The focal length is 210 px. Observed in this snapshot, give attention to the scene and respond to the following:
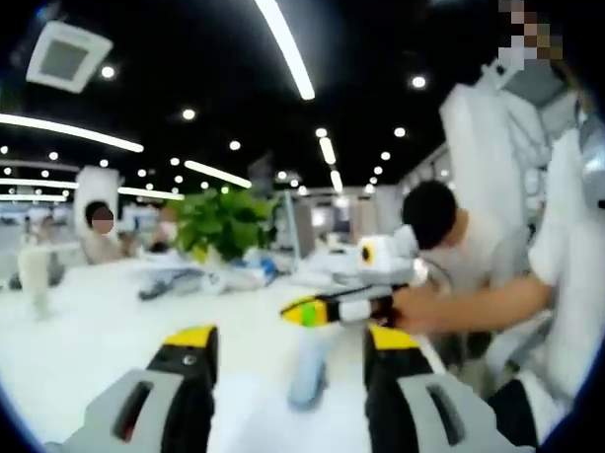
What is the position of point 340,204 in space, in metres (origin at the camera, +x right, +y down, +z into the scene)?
(1.081, -0.627, 5.990)

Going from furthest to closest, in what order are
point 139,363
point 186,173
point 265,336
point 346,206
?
point 346,206 > point 186,173 > point 265,336 > point 139,363

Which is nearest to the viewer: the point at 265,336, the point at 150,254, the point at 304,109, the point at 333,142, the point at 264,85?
the point at 265,336

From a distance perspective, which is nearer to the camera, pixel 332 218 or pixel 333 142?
pixel 333 142

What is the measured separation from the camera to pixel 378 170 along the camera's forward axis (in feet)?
17.910

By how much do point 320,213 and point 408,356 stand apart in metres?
6.035

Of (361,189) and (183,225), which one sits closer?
(183,225)

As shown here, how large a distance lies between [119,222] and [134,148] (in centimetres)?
198.0

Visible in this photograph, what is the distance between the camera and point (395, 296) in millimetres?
238

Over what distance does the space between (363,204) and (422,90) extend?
148.08 inches

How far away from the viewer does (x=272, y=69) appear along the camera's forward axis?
7.114 ft

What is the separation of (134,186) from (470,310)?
645.4 centimetres

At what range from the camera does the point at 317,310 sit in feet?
0.726

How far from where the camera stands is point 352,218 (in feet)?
19.289

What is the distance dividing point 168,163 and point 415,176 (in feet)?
21.506

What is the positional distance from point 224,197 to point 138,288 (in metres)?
0.362

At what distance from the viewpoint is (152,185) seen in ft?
14.919

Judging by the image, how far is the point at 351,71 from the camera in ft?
7.171

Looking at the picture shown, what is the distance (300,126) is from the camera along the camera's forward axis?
3.693 m

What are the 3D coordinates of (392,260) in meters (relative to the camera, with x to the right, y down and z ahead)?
(0.114, 0.042, 0.247)

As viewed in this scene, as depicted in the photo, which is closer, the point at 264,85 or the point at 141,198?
the point at 264,85

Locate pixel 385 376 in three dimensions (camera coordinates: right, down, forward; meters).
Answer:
(0.033, 0.059, 0.063)

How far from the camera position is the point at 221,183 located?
16.963ft
